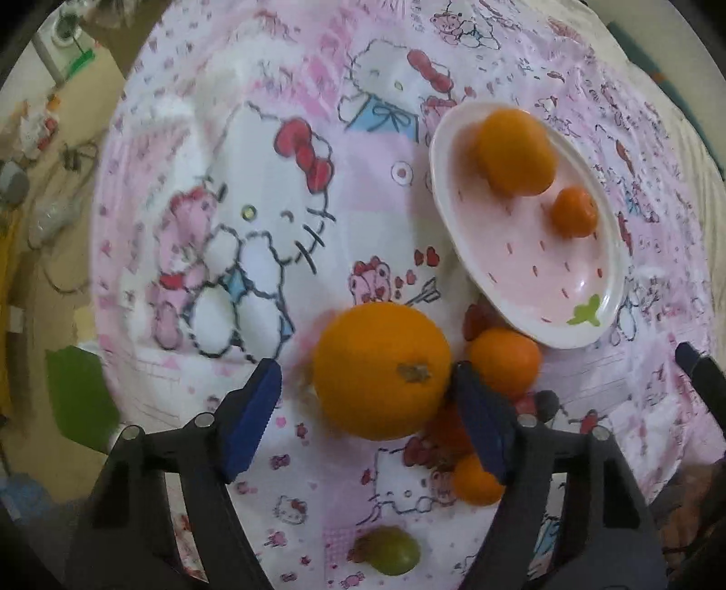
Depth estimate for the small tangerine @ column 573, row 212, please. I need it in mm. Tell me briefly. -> Roughly 166 mm.
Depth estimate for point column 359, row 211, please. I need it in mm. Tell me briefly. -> Roughly 141 mm.
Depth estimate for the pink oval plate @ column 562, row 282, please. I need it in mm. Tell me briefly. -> Roughly 178 mm.
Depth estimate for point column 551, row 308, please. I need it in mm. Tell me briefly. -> Roughly 166 mm.
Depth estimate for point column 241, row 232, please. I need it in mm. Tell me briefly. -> Roughly 117 mm.
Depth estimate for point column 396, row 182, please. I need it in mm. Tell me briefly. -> Roughly 152 mm.
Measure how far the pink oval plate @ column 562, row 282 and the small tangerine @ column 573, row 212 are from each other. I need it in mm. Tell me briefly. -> Around 56 mm, point to point.
